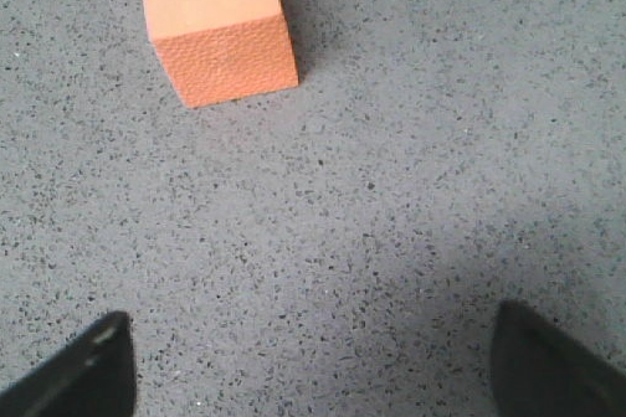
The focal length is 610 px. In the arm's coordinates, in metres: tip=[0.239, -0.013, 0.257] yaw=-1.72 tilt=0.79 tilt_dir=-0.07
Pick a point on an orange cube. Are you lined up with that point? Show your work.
Orange cube: at (217, 29)
Where the gripper would land, going straight down: (358, 412)
Gap right in the image ≈ -0.050 m
Gap up in the image ≈ 0.150 m
Image right, in the arm's axes = (cos(yaw), sin(yaw)) = (cos(-1.72), sin(-1.72)) = (-0.149, -0.989)
Image up, in the arm's axes = (-sin(yaw), cos(yaw)) = (0.989, -0.149)
Move = gap right × image right + gap up × image up = -0.050 × (-0.149, -0.989) + 0.150 × (0.989, -0.149) = (0.156, 0.027) m
New position = tip + move = (0.239, -0.013) + (0.156, 0.027) = (0.395, 0.014) m
Distance to move = √(0.156² + 0.027²) = 0.158 m
Lined up (within 0.02 m)? 0.158 ≥ 0.02, so no
